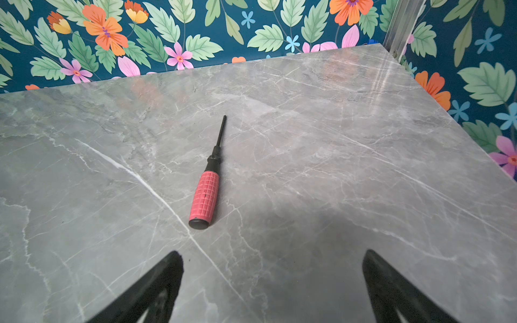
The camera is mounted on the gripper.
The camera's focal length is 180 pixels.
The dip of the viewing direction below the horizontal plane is 52°.
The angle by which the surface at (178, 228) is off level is 0°.
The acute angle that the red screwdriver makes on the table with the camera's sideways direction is 88°.
